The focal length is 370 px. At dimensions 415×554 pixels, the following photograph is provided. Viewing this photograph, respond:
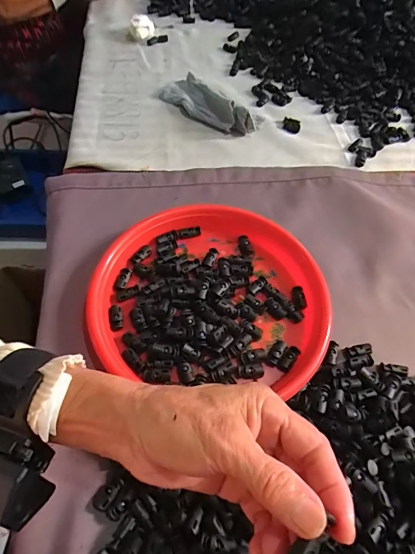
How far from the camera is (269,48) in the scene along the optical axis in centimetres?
71.4

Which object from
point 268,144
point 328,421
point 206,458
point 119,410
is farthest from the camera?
point 268,144

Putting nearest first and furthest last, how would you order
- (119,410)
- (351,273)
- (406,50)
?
(119,410)
(351,273)
(406,50)

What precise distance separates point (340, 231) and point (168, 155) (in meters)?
0.28

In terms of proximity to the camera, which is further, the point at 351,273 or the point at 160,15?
the point at 160,15

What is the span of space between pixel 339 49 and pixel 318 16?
83 millimetres

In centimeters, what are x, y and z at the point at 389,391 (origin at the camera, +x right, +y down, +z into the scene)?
(18.0, 11.2, 36.6)

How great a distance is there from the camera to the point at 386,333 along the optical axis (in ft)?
1.37

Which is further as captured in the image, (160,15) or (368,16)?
(160,15)

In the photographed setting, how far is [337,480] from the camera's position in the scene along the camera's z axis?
185mm

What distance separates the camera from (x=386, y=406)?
35.1 centimetres

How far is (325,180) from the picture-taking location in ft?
1.74

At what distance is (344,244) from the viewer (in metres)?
0.48

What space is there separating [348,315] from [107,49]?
25.91 inches

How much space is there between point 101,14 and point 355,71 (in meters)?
0.54

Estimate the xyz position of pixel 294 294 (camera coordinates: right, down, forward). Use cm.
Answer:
(10.2, 2.1, 43.2)

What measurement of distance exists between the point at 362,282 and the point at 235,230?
16.8 centimetres

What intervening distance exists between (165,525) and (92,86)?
659mm

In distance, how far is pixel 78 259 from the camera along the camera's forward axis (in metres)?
0.45

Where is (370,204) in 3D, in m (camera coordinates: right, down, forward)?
(0.225, -0.100, 0.513)

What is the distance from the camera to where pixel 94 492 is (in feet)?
1.06

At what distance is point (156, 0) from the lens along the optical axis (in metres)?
0.85

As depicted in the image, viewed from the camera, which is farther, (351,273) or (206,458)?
(351,273)
